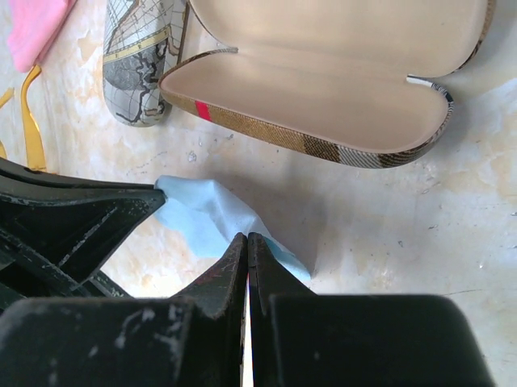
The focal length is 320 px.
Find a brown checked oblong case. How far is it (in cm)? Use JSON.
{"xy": [324, 80], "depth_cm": 17.9}
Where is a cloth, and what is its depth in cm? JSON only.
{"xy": [199, 209], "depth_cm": 20.8}
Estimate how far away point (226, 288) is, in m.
0.084
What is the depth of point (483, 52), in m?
0.134
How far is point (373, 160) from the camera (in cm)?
11.6
